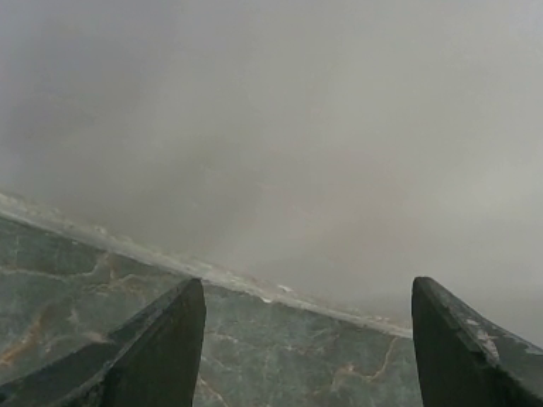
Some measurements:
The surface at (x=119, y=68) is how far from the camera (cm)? About 24cm from the camera.
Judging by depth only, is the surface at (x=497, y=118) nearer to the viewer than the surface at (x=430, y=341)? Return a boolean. False
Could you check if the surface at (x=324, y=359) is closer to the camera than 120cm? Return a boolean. True
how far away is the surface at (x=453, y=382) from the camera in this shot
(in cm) The surface at (x=453, y=382) sits about 10cm away.
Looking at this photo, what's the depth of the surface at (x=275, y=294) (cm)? It's about 46cm away.
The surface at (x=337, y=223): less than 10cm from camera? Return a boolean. False
